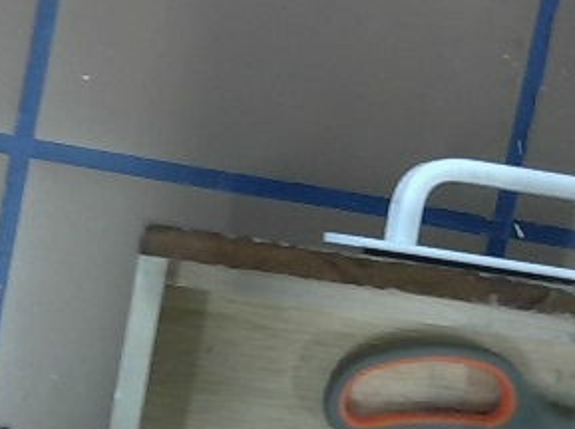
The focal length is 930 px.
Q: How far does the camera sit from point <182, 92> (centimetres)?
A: 45.1 centimetres
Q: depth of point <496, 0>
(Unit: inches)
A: 18.3 inches
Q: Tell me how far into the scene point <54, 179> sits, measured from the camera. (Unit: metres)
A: 0.447 metres
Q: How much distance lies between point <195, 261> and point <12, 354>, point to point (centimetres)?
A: 22.2 centimetres
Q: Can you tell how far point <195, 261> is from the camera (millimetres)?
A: 267 millimetres
